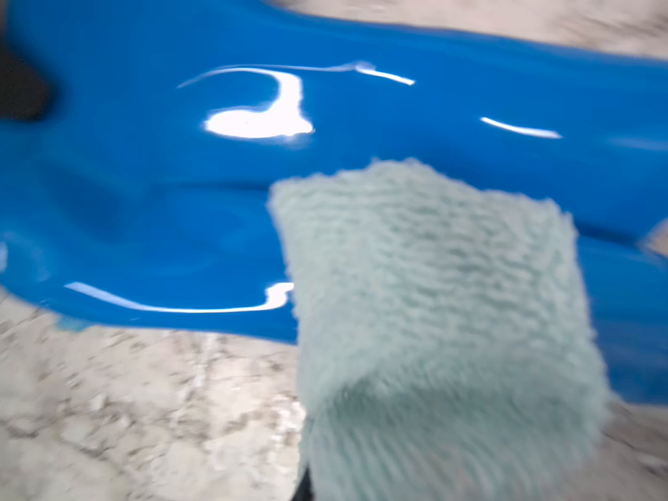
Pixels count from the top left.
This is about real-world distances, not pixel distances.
Input: Please compute the straight-line distance between the spot at 660,18 and the spot at 112,384.
Output: 353 mm
Input: Estimate depth: the spot at 160,444.
Output: 152 mm
Input: Say whether the spot at 102,428 is located less than 290 mm from the camera that shot this.
Output: yes
Input: Find out if the spot at 83,389 is farther than 120 mm from the camera
Output: yes
Input: What's the as-the-crow-flies distance from the spot at 160,444 to the spot at 102,428?
Output: 34 mm
Input: Please tell me the depth of the spot at 112,384 as seen from the camera.
Output: 161 mm
Input: Where along the depth axis is the spot at 86,373, counting from the camera?
Output: 164 mm
